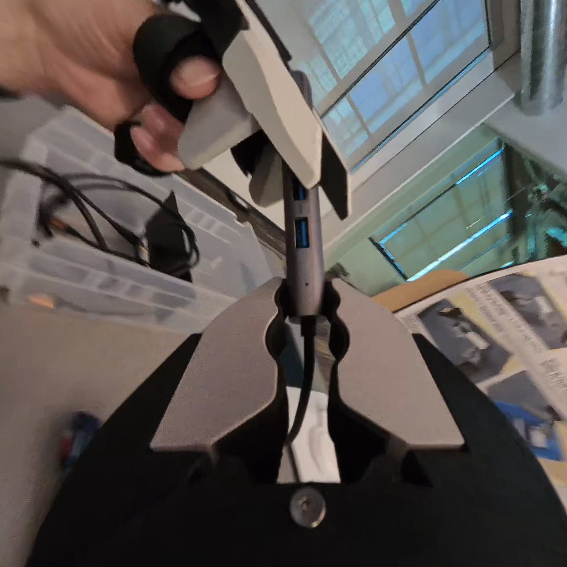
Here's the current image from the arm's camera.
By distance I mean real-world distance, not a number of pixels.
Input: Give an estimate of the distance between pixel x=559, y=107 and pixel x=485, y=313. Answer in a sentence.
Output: I get 3.4 meters.
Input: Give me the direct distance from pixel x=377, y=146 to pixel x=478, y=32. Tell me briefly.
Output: Straight line: 1.2 meters.
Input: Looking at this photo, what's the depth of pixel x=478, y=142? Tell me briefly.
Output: Roughly 3.1 meters from the viewpoint.
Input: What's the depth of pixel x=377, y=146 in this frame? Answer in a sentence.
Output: I'd say 3.3 meters.
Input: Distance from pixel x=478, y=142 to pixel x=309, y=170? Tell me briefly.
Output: Looks like 3.9 meters.
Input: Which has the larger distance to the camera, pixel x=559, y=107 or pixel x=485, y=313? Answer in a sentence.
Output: Pixel x=559, y=107 is the more distant one.
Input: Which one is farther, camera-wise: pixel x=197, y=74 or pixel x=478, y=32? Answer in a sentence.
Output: It would be pixel x=478, y=32.
